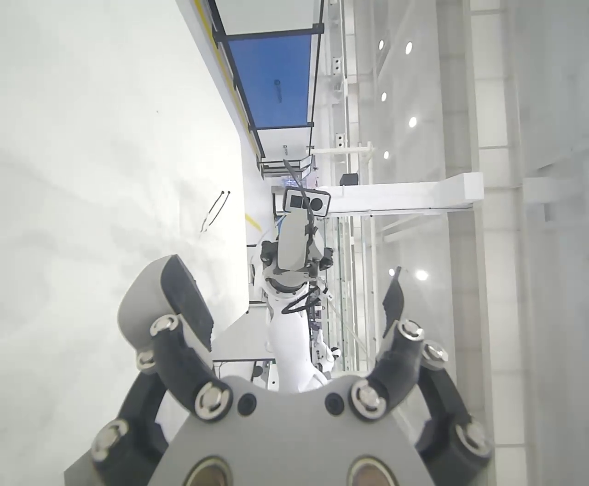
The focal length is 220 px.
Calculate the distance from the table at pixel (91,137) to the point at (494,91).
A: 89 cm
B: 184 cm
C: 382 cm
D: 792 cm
C: 382 cm
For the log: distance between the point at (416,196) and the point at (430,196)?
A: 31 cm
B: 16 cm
B: 16 cm
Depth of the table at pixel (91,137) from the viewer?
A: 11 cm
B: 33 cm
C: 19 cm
C: 19 cm
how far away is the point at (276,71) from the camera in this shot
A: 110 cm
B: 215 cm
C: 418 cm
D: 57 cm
B: 215 cm
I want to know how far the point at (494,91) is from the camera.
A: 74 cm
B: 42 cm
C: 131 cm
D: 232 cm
D: 232 cm
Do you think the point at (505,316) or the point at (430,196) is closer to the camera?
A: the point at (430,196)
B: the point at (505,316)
B: the point at (505,316)
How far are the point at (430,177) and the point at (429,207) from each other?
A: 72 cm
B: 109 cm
A: 72 cm
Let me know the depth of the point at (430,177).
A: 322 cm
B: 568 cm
A: 322 cm
